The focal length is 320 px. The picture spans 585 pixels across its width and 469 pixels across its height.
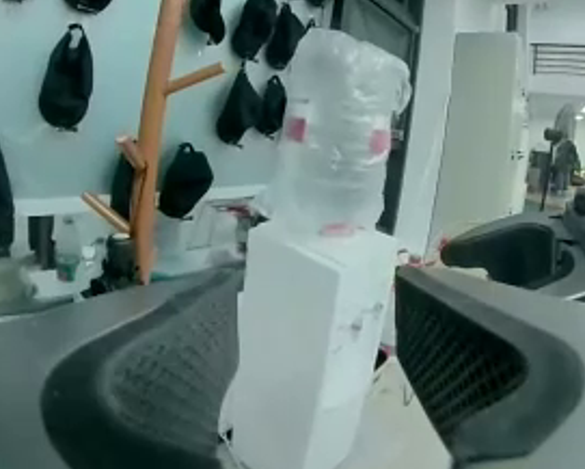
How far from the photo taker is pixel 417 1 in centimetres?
178.0

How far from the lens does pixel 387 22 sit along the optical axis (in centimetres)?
162.8

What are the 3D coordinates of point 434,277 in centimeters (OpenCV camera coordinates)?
(4.1, 1.4, 9.5)

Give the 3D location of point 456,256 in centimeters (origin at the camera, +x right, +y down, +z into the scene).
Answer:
(14.0, 2.5, 27.4)

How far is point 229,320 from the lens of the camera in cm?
11.5

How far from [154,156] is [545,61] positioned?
690.0 cm

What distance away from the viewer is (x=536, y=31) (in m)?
4.215

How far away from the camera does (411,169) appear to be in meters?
2.077

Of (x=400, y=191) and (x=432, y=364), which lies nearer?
(x=432, y=364)

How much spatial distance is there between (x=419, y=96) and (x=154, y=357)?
2.263 meters

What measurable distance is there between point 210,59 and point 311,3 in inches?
23.58

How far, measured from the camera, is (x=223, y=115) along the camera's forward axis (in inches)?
43.57

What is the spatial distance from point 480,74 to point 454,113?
30.7cm

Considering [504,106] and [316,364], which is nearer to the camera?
[316,364]

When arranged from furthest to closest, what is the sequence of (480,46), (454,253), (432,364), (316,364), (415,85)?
(415,85)
(480,46)
(316,364)
(454,253)
(432,364)

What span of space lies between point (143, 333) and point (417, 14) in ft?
8.136

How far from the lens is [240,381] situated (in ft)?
3.234

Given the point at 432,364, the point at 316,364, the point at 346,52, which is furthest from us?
the point at 316,364

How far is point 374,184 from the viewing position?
2.470 feet

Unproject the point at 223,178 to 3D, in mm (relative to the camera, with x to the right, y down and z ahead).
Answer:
(-264, -204, 1232)

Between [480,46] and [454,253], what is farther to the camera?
[480,46]

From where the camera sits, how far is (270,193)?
83.4 cm

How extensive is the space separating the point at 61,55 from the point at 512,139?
7.392 feet
